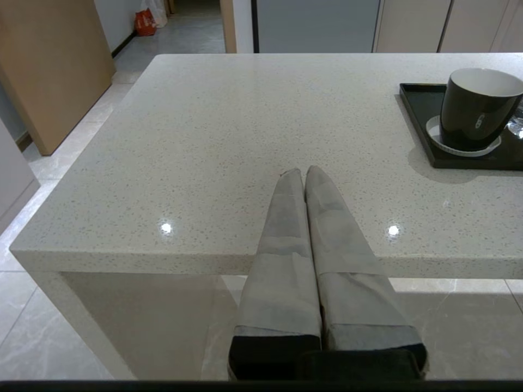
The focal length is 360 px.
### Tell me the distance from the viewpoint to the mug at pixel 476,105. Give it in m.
0.440

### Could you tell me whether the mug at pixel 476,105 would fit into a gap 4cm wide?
no

